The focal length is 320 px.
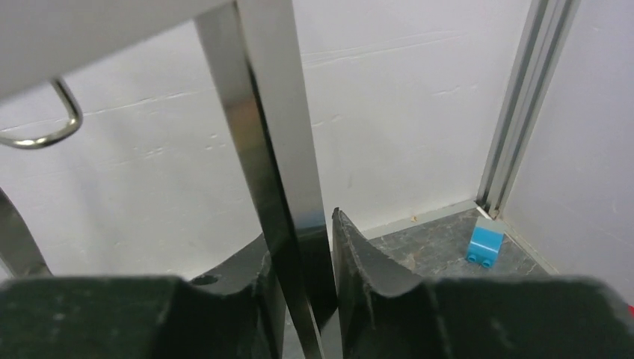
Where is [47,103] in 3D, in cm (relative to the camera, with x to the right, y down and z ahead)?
(-22.1, -6.4, 26.5)

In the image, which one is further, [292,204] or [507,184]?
[507,184]

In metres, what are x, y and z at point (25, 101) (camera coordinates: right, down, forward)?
(-0.235, -0.064, 0.259)

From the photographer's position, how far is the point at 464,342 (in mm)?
30

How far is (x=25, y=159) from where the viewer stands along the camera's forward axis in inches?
11.27

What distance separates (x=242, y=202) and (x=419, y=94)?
23.5 centimetres

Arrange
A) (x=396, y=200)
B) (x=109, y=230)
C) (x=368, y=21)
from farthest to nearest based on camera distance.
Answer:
(x=396, y=200)
(x=109, y=230)
(x=368, y=21)

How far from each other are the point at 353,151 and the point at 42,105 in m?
0.29

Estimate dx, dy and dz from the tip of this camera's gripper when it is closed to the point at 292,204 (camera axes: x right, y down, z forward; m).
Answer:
(-0.004, -0.011, -0.069)

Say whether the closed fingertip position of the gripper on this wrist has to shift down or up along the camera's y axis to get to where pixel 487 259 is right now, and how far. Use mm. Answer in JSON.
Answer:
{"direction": "down", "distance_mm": 76}

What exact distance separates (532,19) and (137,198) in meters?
0.45

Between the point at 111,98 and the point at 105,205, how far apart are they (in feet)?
0.40

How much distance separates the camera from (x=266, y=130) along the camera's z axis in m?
0.07

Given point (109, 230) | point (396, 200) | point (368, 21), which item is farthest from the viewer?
point (396, 200)

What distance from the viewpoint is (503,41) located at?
0.35 metres

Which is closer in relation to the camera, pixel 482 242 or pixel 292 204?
pixel 292 204

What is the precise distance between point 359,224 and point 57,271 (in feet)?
1.21

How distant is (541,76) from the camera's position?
1.158 feet

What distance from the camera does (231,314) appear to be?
0.05 meters

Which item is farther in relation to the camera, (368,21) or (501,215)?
(501,215)

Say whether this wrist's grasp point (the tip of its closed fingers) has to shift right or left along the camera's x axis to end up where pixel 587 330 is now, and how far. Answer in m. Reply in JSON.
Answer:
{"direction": "right", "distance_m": 0.028}

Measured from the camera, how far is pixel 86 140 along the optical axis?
0.29 metres

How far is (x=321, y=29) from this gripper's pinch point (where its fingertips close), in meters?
0.21

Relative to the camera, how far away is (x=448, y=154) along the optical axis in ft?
1.40

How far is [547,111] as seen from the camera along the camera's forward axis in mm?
366

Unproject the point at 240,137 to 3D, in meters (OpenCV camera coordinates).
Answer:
(-0.017, -0.010, 0.071)

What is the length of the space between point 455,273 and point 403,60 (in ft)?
0.82
